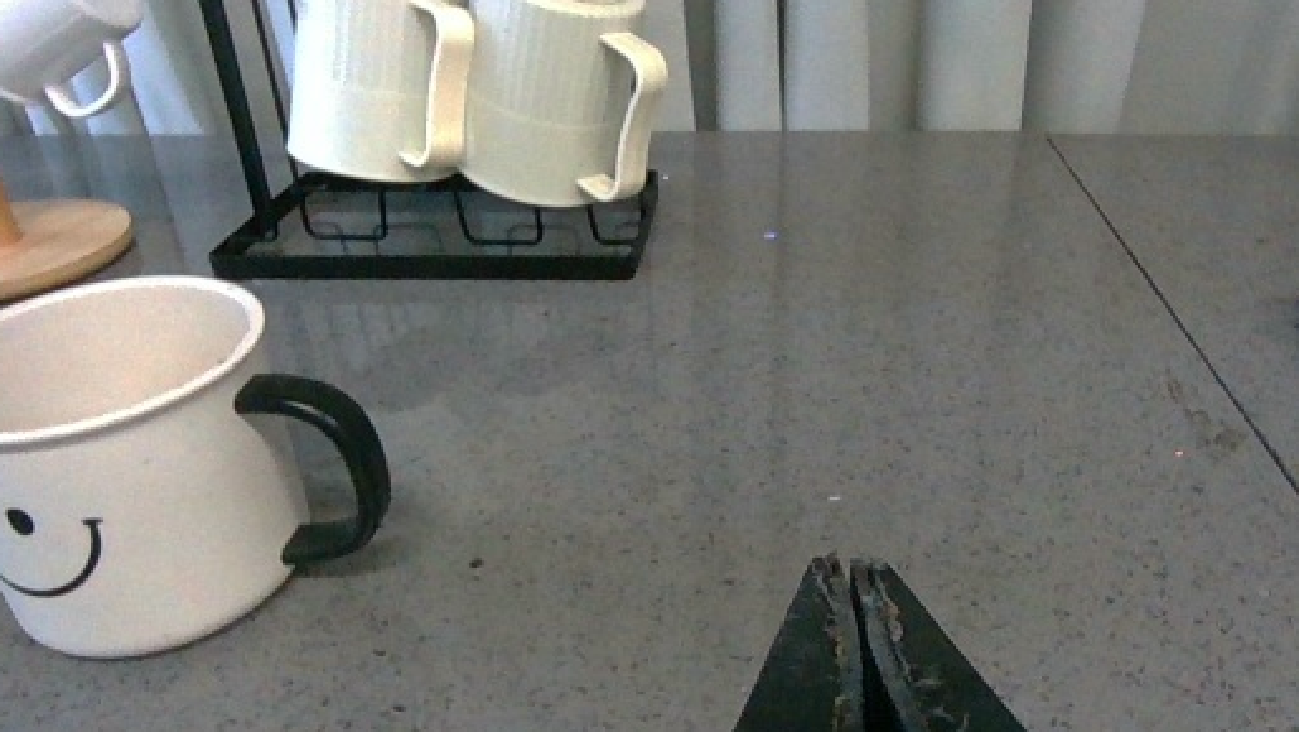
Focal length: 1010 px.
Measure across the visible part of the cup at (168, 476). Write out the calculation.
Physical size ≈ 11.9 cm
Opposite edges: (65, 292), (246, 615)
Size in pixels = √((246 - 65)² + (615 - 292)²) = 370 px
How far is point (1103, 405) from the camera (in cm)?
41.6
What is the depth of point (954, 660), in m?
0.08
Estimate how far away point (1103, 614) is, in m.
0.31
